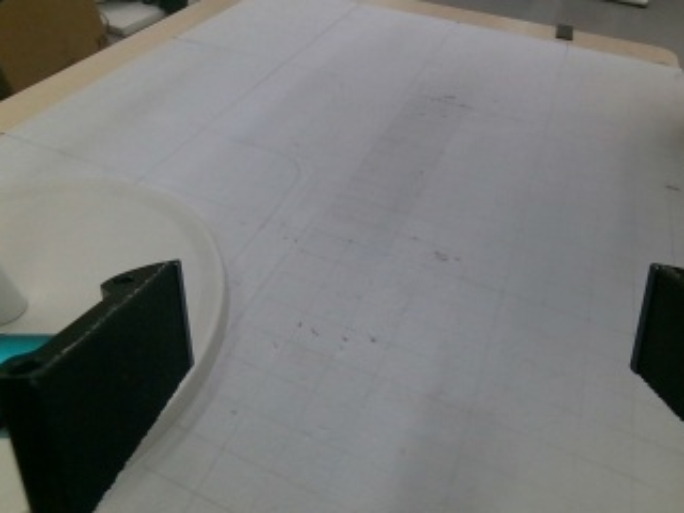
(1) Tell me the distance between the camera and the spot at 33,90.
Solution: 40.9 centimeters.
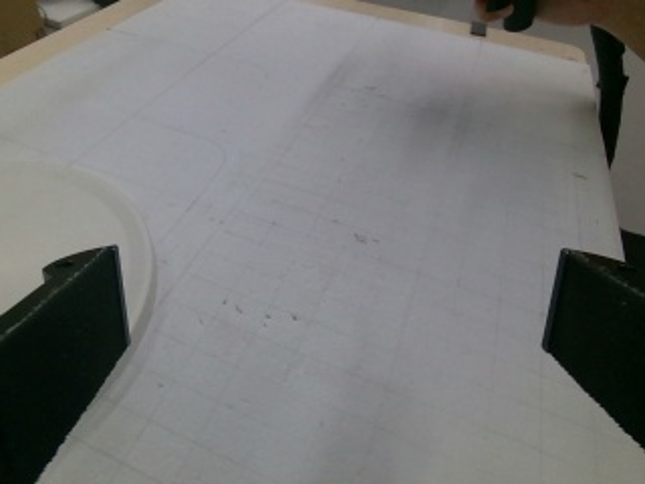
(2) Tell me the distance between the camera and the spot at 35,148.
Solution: 30.9 centimeters.
